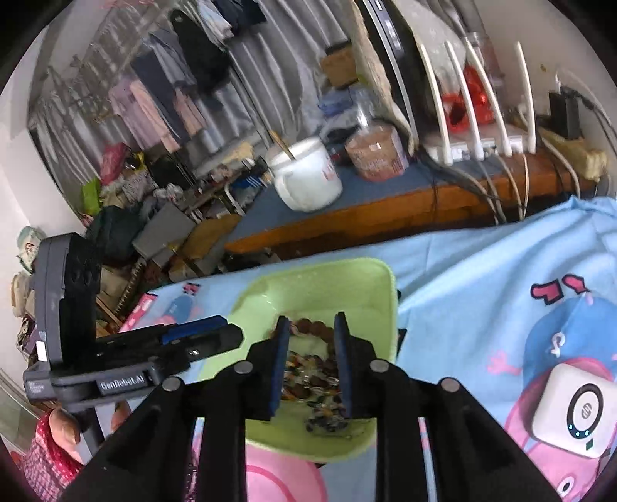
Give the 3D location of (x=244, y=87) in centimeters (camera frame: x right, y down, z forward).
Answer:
(-44.2, -119.0, 122.1)

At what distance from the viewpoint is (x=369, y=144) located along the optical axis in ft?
0.946

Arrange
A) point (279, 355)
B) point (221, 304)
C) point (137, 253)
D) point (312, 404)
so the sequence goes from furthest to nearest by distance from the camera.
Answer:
point (137, 253) > point (221, 304) > point (312, 404) > point (279, 355)

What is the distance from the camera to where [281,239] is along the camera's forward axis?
1.269ft

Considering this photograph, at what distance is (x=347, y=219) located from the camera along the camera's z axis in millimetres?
325

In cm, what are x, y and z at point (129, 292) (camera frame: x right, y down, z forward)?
(-128.7, 20.1, 131.7)

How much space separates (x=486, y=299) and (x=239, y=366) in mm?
212

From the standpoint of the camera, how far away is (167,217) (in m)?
1.591

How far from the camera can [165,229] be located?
1548 mm

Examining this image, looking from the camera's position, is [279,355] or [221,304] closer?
[279,355]

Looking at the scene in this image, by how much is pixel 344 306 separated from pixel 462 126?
29.8 cm

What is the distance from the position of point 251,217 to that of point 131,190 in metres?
2.211

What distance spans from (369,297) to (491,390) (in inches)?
5.77

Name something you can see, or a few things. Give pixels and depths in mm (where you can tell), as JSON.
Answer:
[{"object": "light green square tray", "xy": [347, 278], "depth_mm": 229}, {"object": "brown wooden bead bracelet", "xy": [312, 328]}]

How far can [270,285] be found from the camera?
26.7cm

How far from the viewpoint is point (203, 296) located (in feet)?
1.354

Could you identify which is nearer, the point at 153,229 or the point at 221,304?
the point at 221,304

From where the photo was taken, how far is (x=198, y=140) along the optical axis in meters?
1.654
